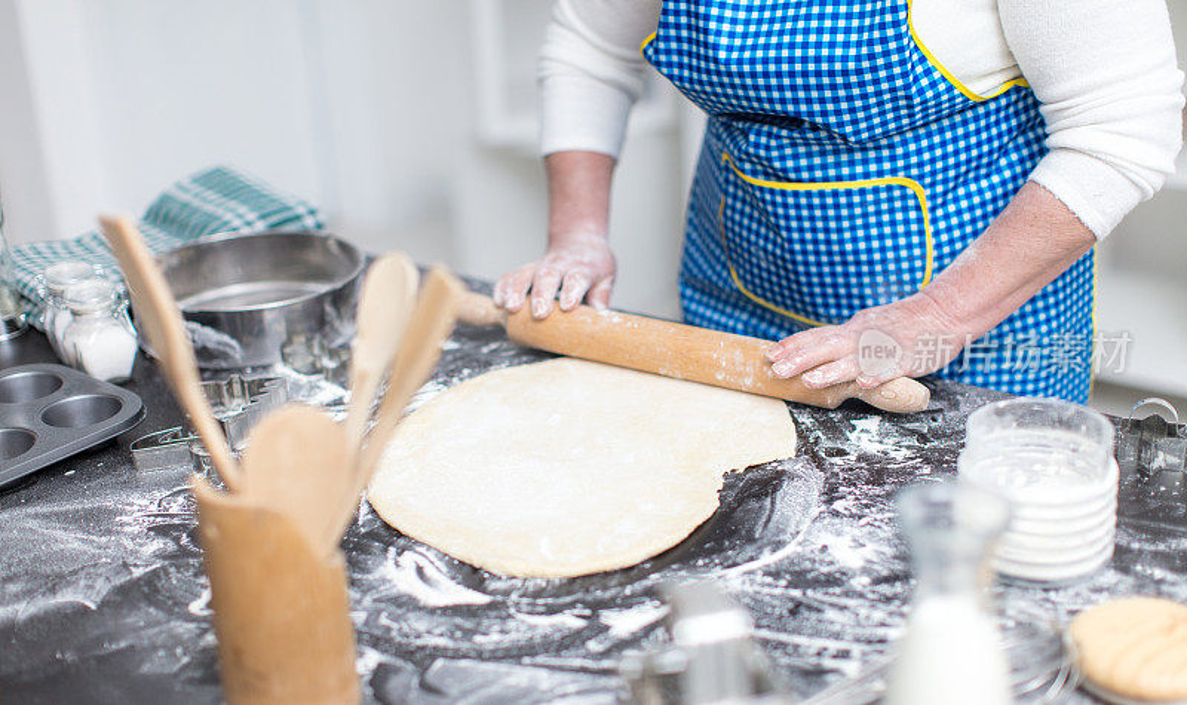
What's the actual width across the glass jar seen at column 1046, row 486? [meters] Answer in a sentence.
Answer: The glass jar seen at column 1046, row 486 is roughly 0.1 meters across.
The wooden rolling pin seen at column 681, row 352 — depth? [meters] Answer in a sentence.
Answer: Relative to the camera, the wooden rolling pin seen at column 681, row 352 sits at a depth of 1.4 meters.
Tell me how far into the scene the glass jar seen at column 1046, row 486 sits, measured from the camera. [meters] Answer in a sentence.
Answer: The glass jar seen at column 1046, row 486 has a depth from the camera of 1.2 meters.
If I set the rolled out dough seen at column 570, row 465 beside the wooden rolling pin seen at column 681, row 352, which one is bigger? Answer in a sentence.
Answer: Of the rolled out dough seen at column 570, row 465 and the wooden rolling pin seen at column 681, row 352, the one you would call bigger is the wooden rolling pin.
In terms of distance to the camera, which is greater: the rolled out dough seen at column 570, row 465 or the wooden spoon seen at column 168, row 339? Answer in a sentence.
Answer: Between the rolled out dough seen at column 570, row 465 and the wooden spoon seen at column 168, row 339, the object deeper in the scene is the rolled out dough.
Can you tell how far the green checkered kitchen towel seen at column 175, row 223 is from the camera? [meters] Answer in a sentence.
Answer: The depth of the green checkered kitchen towel seen at column 175, row 223 is 1.8 meters.
